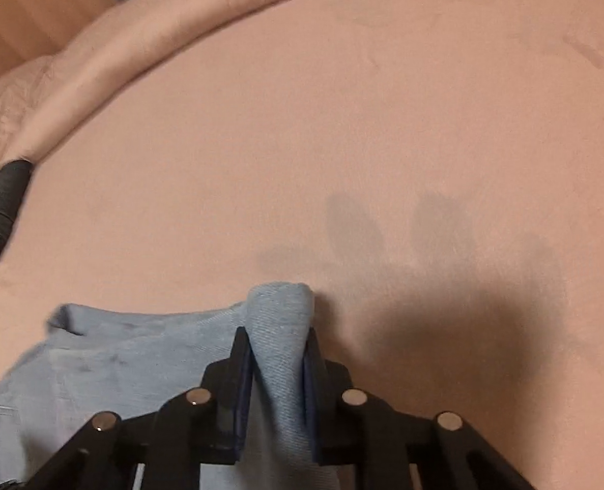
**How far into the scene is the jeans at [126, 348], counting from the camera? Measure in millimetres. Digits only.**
158

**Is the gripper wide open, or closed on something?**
Closed on some fabric

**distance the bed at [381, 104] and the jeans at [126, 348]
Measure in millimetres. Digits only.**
229

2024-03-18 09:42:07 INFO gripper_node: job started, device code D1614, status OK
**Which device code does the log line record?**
D1614

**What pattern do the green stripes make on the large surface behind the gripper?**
The large surface has no green stripes; it is a plain pinkish-beige.

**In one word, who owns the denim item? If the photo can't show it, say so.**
Unknown

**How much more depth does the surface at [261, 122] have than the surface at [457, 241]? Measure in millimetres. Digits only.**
94

